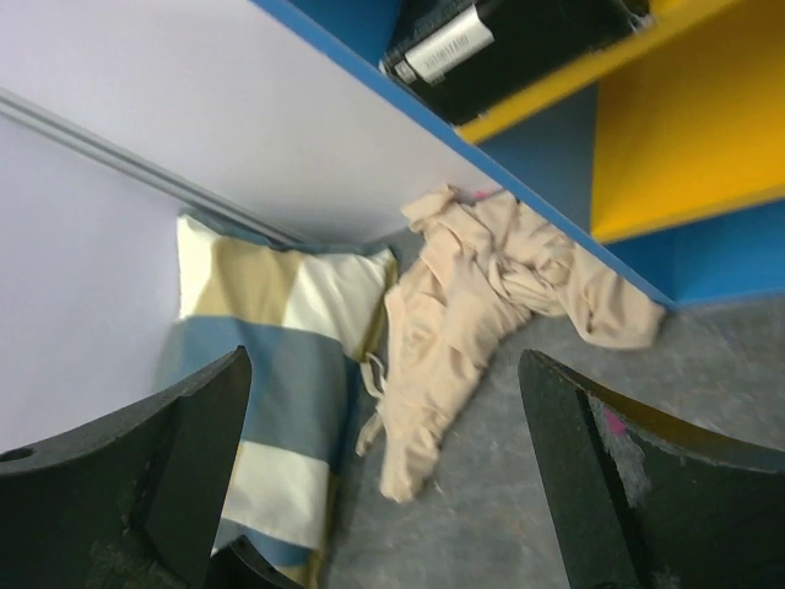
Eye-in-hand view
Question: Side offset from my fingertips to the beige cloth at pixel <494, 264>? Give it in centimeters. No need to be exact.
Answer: That's 12 cm to the right.

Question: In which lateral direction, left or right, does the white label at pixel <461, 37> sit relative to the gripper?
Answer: For the white label at pixel <461, 37>, it's right.

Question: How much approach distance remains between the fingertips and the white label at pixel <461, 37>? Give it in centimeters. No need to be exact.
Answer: About 12 cm, forward only.

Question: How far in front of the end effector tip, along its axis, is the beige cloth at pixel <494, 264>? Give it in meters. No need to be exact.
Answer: It's 0.28 m.

